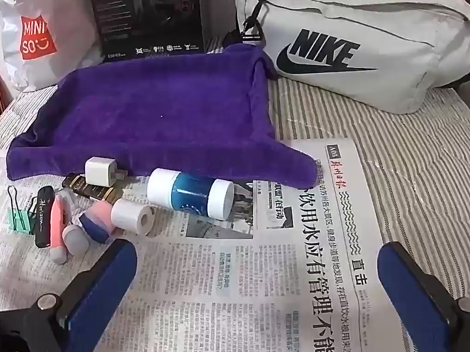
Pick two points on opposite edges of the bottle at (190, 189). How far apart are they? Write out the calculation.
Real size ~ 3.1 cm
Opposite edges: (186, 210), (193, 176)
Size in the image = sqrt((193 - 186)**2 + (210 - 176)**2) = 35 px
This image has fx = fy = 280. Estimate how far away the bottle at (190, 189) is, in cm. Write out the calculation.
Distance = focal length * real size / size in the image = 280 * 3.1 / 35 = 24.8 cm
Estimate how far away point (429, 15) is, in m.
0.276
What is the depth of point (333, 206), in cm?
25.9
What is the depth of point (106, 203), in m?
0.246
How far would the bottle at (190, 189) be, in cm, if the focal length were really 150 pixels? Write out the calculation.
Distance = focal length * real size / size in the image = 150 * 3.1 / 35 = 13.3 cm
